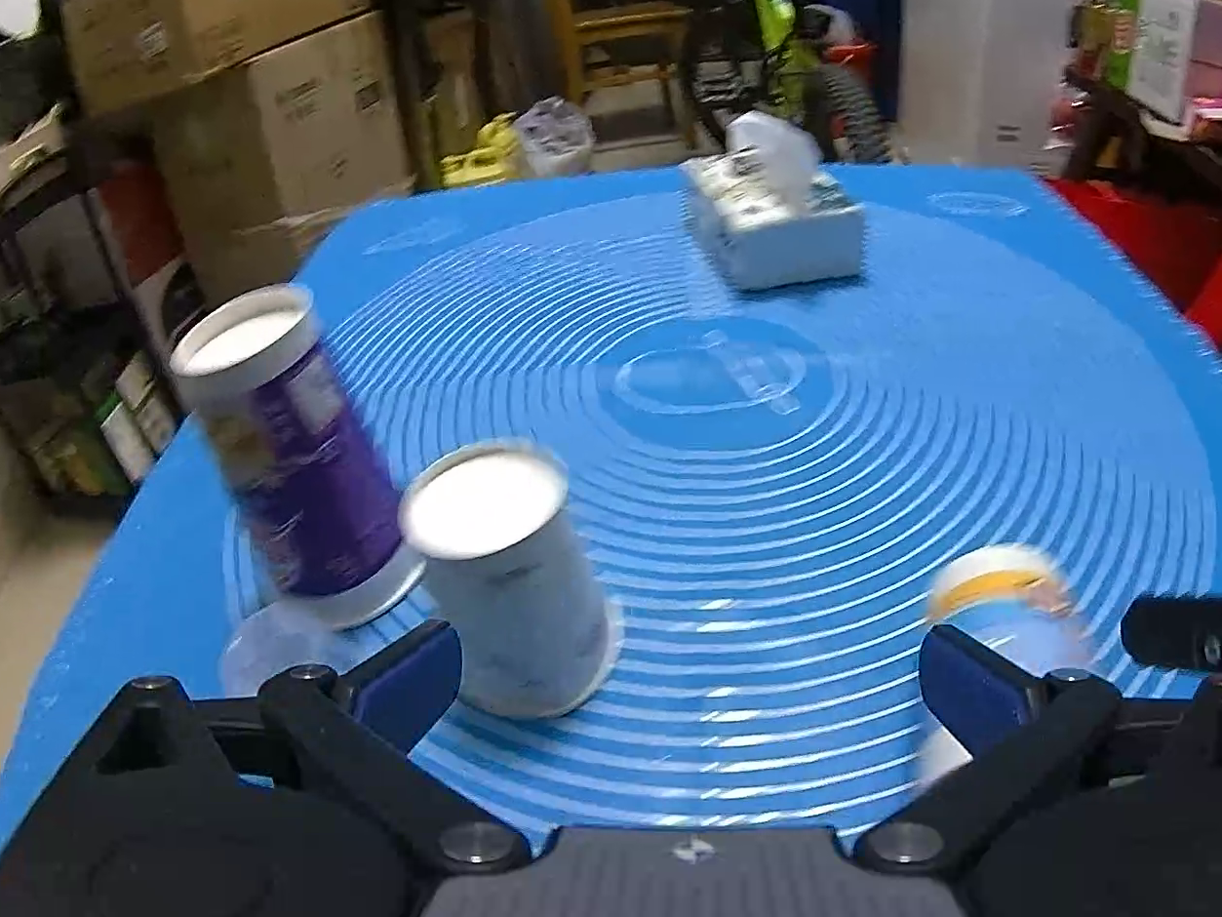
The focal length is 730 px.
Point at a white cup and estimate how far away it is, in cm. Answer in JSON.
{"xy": [513, 575], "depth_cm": 20.4}
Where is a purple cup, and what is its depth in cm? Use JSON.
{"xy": [302, 466], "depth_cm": 22.9}
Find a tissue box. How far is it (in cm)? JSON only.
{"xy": [777, 213], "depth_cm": 43.0}
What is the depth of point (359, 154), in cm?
104.3
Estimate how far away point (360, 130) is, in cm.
103.5
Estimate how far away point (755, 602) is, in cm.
27.4
